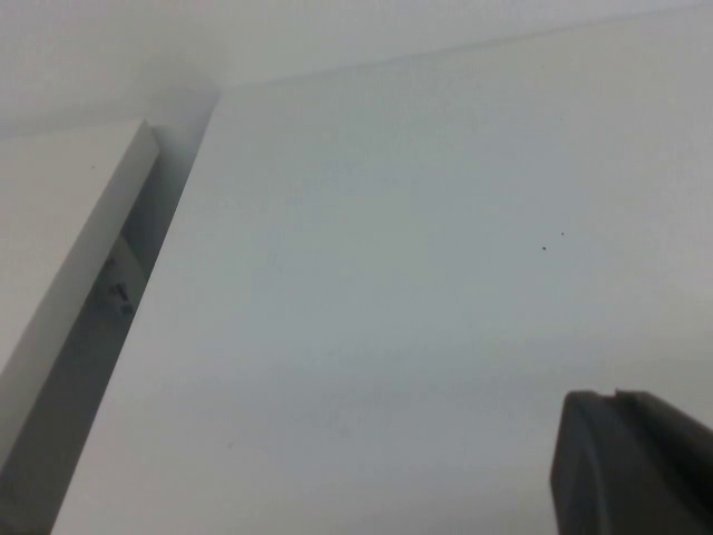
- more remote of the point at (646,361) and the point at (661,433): point at (646,361)
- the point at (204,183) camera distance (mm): 497
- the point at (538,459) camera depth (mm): 266
